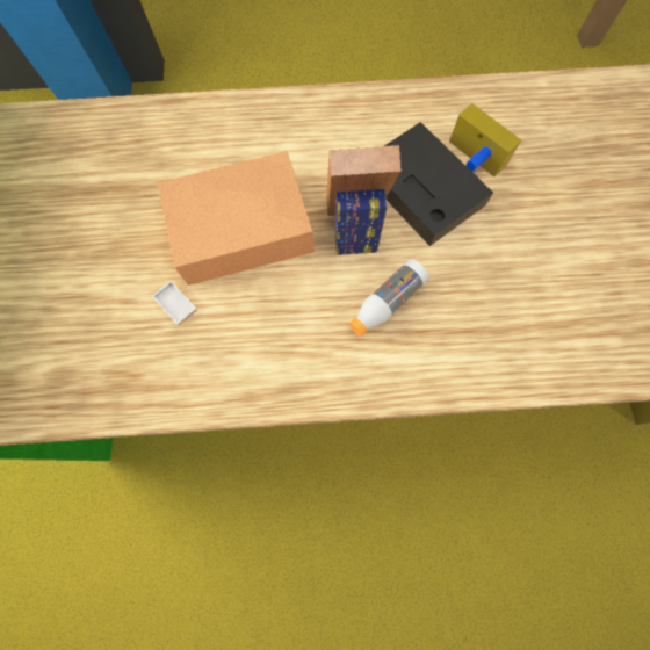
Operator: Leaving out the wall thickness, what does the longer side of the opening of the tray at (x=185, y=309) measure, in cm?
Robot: 6.5 centimetres.
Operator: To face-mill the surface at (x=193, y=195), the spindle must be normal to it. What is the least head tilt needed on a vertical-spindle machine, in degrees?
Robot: 0°.
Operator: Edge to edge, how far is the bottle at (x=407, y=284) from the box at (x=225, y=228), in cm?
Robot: 13.2 centimetres.
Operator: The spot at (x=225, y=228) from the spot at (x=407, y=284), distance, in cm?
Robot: 30.9 centimetres.
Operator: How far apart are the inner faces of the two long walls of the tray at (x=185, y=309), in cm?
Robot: 3.6 centimetres.
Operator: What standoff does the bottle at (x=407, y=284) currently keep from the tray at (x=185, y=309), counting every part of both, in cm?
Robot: 25.8 centimetres.
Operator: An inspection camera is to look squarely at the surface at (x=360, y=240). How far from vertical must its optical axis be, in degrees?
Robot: 90°.
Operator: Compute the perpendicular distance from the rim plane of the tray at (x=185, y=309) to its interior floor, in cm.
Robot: 0.8 centimetres.
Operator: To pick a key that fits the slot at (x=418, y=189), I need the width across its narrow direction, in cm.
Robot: 2.5 centimetres.
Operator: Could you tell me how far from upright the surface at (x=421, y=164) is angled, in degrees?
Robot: 90°.
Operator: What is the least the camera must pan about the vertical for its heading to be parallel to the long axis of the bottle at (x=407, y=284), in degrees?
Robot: 48°.
